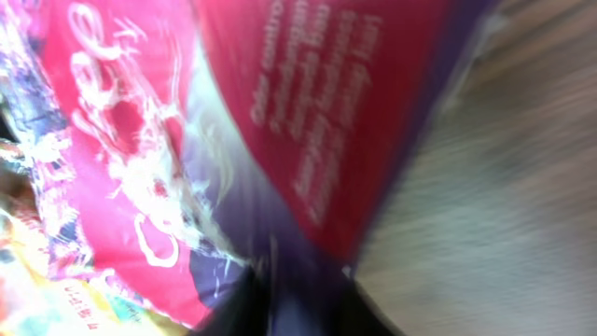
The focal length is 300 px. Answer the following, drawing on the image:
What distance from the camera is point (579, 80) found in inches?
3.66

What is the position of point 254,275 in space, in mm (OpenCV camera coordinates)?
(-11, 29, 80)

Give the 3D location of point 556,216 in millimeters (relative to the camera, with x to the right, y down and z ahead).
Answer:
(96, 18, 110)

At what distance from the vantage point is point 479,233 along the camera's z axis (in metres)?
0.121

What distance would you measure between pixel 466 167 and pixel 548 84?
0.116 feet

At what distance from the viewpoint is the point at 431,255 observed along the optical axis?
131 millimetres

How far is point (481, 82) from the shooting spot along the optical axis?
98mm

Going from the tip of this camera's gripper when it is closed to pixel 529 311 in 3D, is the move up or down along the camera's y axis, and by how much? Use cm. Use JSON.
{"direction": "down", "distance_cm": 2.7}

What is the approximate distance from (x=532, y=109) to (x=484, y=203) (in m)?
0.037

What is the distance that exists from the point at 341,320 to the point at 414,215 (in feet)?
0.247

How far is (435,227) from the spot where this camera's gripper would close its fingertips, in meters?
0.066

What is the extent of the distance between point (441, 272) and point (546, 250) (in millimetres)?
39

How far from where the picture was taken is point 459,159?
111 mm

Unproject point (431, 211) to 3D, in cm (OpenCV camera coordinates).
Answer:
(5.5, 1.8, 12.2)

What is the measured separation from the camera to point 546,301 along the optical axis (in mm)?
124

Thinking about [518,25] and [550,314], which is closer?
[518,25]

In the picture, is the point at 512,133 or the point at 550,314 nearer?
the point at 512,133

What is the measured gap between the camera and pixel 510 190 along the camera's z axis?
0.365 feet

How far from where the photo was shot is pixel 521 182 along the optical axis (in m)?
0.109

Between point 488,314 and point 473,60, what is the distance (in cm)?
11.1

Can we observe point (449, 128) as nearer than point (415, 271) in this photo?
Yes

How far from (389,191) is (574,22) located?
0.075 metres

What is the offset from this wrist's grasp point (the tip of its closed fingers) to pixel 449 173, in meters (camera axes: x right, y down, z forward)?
(0.058, -0.032, 0.019)

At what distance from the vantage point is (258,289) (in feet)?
0.242
